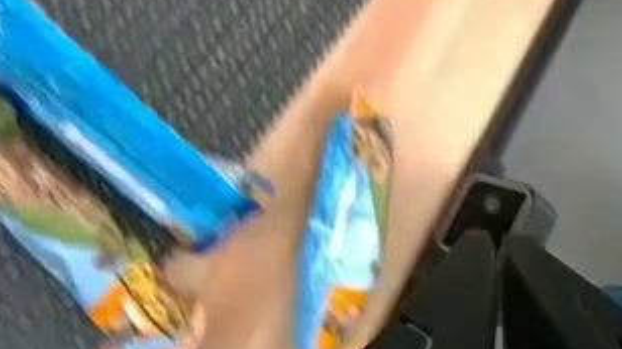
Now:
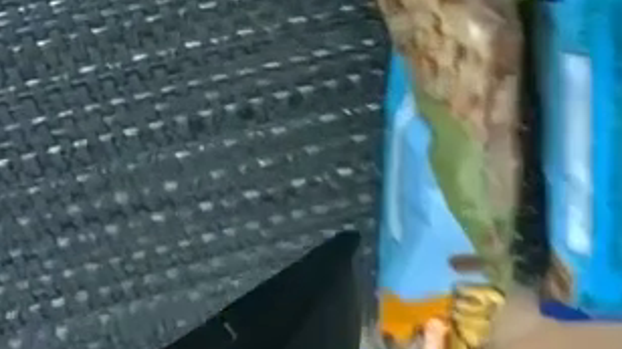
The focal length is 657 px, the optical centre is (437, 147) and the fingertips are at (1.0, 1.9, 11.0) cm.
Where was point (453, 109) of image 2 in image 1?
[16, 199]
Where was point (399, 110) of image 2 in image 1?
[4, 221]
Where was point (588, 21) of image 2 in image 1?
[51, 109]
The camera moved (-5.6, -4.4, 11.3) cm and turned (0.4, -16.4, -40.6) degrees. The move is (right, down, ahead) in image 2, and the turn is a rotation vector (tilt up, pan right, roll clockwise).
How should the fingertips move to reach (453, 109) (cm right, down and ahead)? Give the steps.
Match in image 1: (16, 199)
Lens distortion: small
Without the rotation = (16, 199) rotated by (-0.4, 16.4, 40.6) degrees = (289, 4)
Parallax in x = 289 − 453 = -164 px
Pixels from centre = 289 − 437 = -148 px
Depth = (focal length × move right − pixels from centre × move ahead) ÷ parallax = (657 × (-5.6) − (-148) × 11.3) ÷ (-164) = (-3679.2 − (-1672.4)) ÷ (-164) = -2006.8 ÷ (-164) = 12.2 cm
Right of the camera = (x − centre x) × depth ÷ focal length = (453 − 437) × 12.2 ÷ 657 = 0.3 cm
Down from the camera = (y − centre y) × depth ÷ focal length = (109 − 147) × 12.2 ÷ 657 = -0.7 cm
From the fingertips = (right, down, depth) − fingertips = (0.3, -0.7, 12.2) − (1.0, 1.9, 11.0) = (-0.7, -2.6, 1.2) cm
Is that point where the fingertips would close? no
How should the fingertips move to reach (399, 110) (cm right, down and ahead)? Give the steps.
Match in image 1: (4, 221)
Lens distortion: small
Without the rotation = (4, 221) rotated by (-0.4, 16.4, 40.6) degrees = (270, 13)
Parallax in x = 270 − 399 = -129 px
Pixels from centre = 270 − 437 = -167 px
Depth = (focal length × move right − pixels from centre × move ahead) ÷ parallax = (657 × (-5.6) − (-167) × 11.3) ÷ (-129) = (-3679.2 − (-1887.1)) ÷ (-129) = -1792.1 ÷ (-129) = 13.9 cm
Right of the camera = (x − centre x) × depth ÷ focal length = (399 − 437) × 13.9 ÷ 657 = -0.8 cm
Down from the camera = (y − centre y) × depth ÷ focal length = (110 − 147) × 13.9 ÷ 657 = -0.8 cm
From the fingertips = (right, down, depth) − fingertips = (-0.8, -0.8, 13.9) − (1.0, 1.9, 11.0) = (-1.8, -2.7, 2.9) cm
Is that point where the fingertips would close? no
